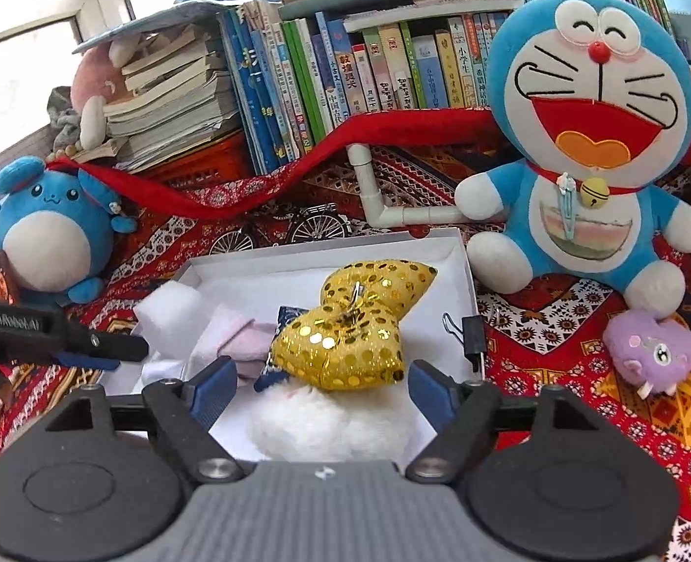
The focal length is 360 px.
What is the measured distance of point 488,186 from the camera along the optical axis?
0.28m

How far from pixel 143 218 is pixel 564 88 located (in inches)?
21.76

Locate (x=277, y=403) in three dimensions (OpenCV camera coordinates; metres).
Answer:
(-0.035, 0.065, 0.184)

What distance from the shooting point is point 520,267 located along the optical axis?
0.27 m

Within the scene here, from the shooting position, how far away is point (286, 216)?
1.453 feet

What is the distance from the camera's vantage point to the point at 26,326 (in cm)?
13.6

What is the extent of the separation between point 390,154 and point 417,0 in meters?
0.19

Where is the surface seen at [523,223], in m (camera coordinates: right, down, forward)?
(0.146, -0.046, 0.271)

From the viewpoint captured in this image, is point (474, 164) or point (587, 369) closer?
point (587, 369)

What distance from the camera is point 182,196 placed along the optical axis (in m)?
0.42

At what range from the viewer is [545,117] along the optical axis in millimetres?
202

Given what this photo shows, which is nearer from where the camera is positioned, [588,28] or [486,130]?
[588,28]

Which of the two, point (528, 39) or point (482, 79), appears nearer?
point (528, 39)

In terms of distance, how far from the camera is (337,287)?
0.799 ft

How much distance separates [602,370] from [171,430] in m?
0.26

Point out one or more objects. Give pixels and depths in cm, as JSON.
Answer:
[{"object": "large blue cat plush", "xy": [586, 158], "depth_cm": 19.9}, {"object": "gold sequined bow", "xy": [355, 325], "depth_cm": 20.1}, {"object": "white pipe", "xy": [380, 198], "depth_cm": 40.9}]

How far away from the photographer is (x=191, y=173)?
0.43 metres

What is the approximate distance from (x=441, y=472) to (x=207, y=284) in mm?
389
